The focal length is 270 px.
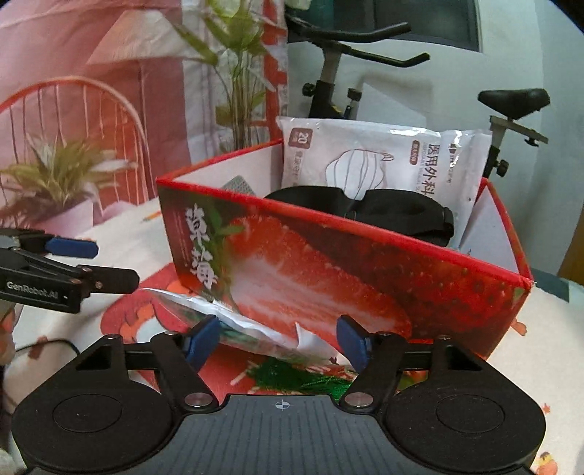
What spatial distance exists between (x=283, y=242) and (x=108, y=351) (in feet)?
0.42

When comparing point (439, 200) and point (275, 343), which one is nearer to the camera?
point (275, 343)

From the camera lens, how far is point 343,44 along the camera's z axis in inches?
26.15

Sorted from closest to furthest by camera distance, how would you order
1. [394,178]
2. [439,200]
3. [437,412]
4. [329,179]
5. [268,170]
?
[437,412]
[439,200]
[394,178]
[329,179]
[268,170]

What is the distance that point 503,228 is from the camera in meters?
0.16

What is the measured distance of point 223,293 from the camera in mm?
253

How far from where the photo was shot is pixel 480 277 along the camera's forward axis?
11.0 cm

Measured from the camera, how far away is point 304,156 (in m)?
0.34

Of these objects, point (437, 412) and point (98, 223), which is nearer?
point (437, 412)

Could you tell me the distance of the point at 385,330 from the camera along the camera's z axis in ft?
0.53

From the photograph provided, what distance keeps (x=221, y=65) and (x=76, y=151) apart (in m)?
0.41

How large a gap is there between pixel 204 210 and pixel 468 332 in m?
0.21

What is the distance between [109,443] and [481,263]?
157 mm

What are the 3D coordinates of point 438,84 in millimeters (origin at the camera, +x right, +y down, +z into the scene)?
(614, -662, 762)

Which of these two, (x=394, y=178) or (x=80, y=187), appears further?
(x=80, y=187)

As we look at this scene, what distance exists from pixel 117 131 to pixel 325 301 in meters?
0.50

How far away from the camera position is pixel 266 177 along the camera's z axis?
37.9 centimetres

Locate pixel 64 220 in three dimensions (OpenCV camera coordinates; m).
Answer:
(-0.402, -0.066, 0.389)

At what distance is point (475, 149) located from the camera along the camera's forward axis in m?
0.21

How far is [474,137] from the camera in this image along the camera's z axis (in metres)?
0.21

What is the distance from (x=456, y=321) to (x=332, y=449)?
0.13 m

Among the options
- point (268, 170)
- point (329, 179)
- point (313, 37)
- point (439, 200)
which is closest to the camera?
point (439, 200)

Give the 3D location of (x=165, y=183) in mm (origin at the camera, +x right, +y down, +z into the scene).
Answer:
(-104, -66, 228)
